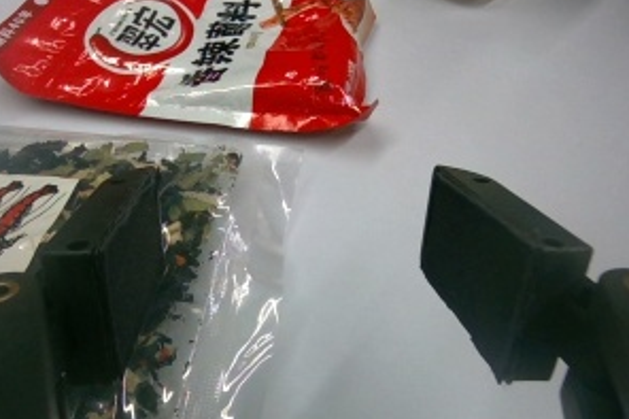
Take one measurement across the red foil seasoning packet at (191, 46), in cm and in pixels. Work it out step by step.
Real span ≈ 20.9 cm
Opposite edges: (0, 24), (361, 66)
Span in the image = sqrt((361 - 0)^2 + (66 - 24)^2) = 363 px
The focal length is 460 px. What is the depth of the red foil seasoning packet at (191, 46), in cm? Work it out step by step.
Depth = focal length * real span / span in the image = 460 * 20.9 / 363 = 26.5 cm
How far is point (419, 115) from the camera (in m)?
0.25
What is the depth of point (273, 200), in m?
0.20
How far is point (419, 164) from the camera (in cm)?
22.8
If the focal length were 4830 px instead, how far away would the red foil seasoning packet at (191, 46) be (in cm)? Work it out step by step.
Depth = focal length * real span / span in the image = 4830 * 20.9 / 363 = 278.1 cm
